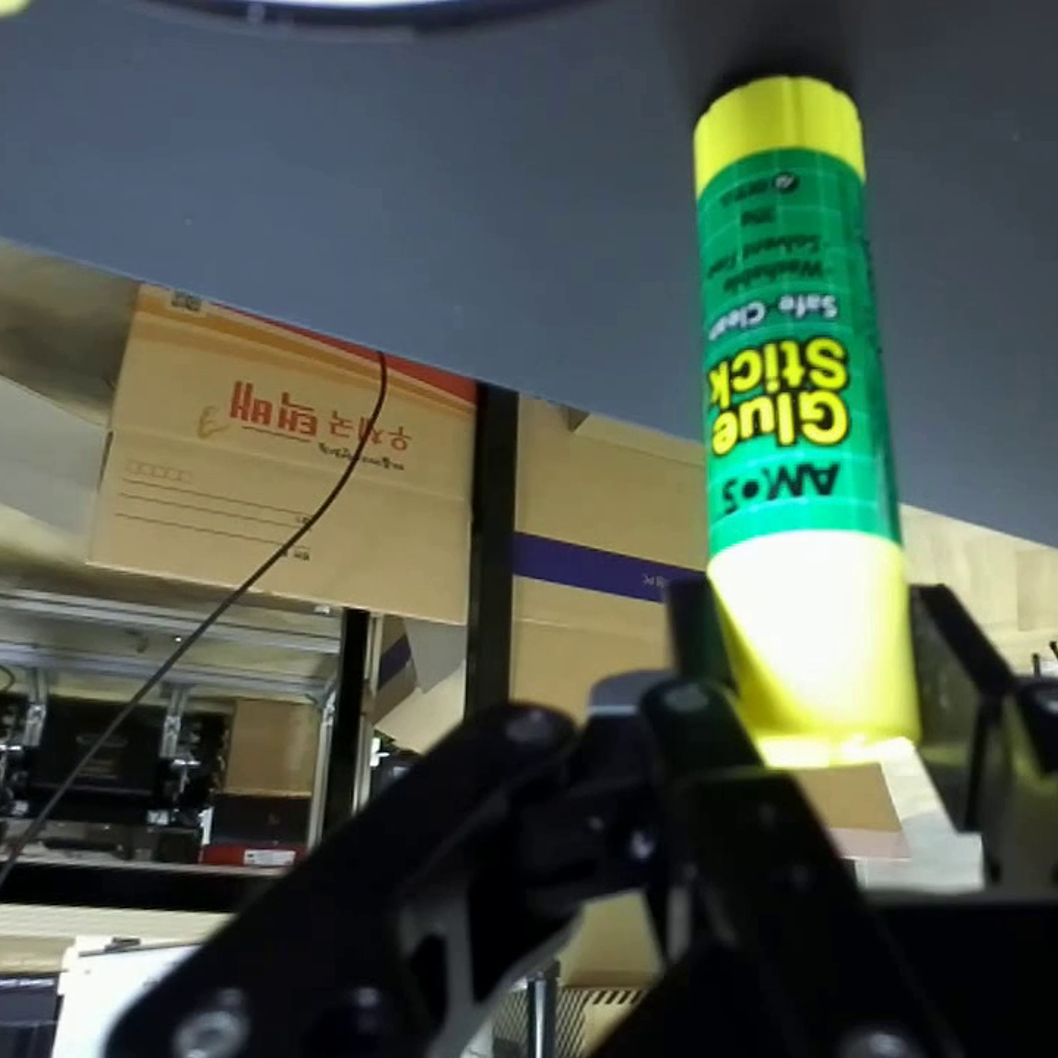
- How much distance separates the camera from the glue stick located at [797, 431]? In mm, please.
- Approximately 164 mm.
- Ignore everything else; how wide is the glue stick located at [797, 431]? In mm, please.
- Approximately 29 mm.
